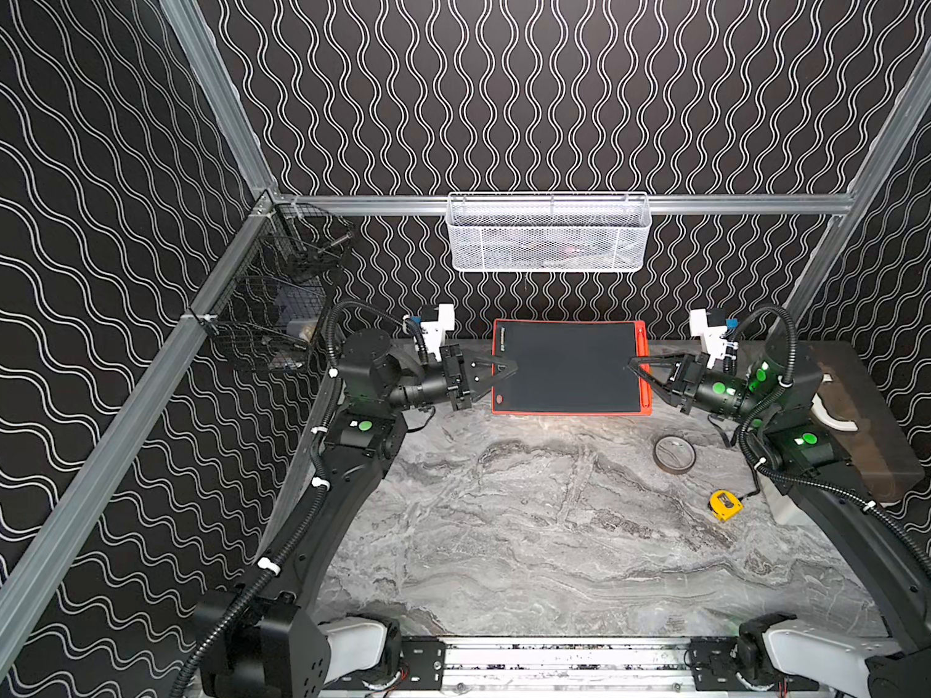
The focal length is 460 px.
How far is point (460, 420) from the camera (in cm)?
107.0
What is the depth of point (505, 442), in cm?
103.6
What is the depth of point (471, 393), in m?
0.609
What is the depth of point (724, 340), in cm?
63.7
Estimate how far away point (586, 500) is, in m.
0.947
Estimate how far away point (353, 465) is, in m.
0.515
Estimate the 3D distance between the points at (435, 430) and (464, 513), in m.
0.221
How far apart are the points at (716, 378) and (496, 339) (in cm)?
30.5
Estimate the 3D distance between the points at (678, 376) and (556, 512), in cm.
43.5
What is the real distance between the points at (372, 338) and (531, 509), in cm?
52.3
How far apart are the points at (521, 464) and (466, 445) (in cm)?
13.4
